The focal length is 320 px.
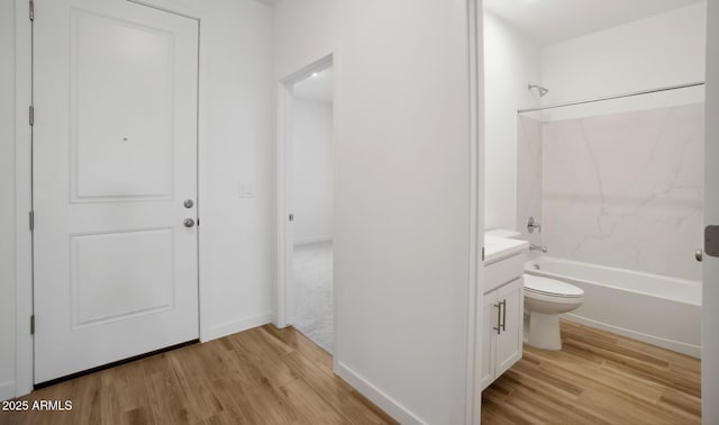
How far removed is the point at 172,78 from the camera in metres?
2.20

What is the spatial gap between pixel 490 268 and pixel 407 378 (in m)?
0.70

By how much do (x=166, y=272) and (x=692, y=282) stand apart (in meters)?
4.07

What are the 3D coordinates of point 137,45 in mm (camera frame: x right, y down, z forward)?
(-1456, -1094, 2068)

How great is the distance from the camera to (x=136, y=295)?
6.97 feet

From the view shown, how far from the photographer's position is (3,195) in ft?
5.60

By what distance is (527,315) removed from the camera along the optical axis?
2574 millimetres

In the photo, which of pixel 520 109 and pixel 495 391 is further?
pixel 520 109

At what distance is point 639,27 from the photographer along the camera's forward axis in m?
2.79

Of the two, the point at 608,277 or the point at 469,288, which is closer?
the point at 469,288

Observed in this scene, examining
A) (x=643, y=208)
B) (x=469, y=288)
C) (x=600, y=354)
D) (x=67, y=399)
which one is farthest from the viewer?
(x=643, y=208)

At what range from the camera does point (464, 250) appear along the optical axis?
4.33 ft

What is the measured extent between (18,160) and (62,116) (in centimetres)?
33

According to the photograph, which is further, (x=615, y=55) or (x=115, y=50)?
(x=615, y=55)

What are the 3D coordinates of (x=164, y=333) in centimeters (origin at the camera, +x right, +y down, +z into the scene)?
(-139, 86, 225)

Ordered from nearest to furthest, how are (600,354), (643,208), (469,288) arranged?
1. (469,288)
2. (600,354)
3. (643,208)

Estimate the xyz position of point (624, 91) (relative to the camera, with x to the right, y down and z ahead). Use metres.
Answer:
(2.44, -1.11, 2.91)

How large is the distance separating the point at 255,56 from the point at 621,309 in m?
3.56

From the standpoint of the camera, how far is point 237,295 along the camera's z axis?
8.46 feet

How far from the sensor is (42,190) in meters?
1.82

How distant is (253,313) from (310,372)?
0.90 m

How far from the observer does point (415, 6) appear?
147 cm

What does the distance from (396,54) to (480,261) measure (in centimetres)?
108
